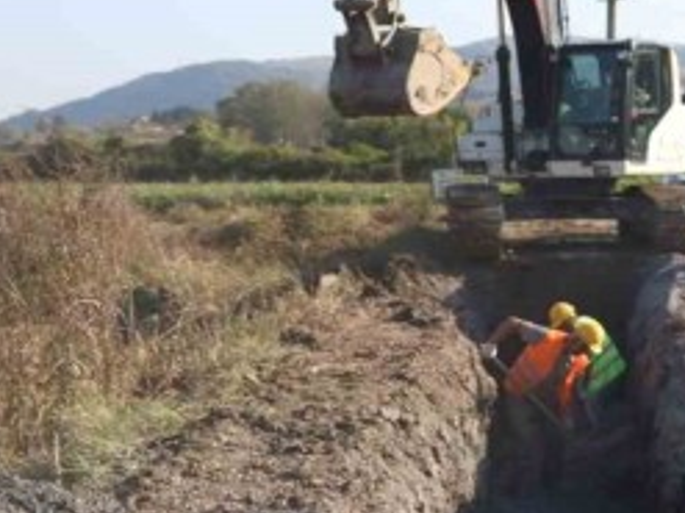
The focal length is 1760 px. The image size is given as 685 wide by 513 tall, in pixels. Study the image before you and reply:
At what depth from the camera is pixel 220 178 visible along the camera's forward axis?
1563 inches

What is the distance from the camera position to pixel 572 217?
679 inches

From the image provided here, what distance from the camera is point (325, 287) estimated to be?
1443 cm

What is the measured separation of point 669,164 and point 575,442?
207 inches

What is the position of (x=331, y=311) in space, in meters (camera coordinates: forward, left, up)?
(13.41, 0.07, -0.42)

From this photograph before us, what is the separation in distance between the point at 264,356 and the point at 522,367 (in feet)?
7.92

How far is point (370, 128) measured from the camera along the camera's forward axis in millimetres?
43079

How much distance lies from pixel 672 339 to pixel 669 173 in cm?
498

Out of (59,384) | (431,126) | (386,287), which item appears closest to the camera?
(59,384)

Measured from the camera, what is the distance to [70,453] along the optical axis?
7966 millimetres

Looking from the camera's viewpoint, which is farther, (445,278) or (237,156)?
(237,156)

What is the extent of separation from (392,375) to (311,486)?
2984 mm

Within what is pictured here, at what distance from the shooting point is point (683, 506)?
9.31 m

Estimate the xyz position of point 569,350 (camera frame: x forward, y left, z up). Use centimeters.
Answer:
(1279, -166, -69)

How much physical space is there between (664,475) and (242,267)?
753 centimetres

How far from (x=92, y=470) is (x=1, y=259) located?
248cm

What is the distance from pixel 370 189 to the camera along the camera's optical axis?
32.5 meters

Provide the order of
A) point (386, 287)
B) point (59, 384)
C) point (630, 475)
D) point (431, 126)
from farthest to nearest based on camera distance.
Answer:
point (431, 126), point (386, 287), point (630, 475), point (59, 384)

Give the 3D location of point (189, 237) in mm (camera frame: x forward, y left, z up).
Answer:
(19640, 1638, 219)

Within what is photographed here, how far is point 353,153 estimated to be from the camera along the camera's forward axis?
39.9 meters

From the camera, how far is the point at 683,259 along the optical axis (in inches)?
625

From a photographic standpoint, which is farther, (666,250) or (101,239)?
(666,250)

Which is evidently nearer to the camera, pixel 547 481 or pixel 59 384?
pixel 59 384
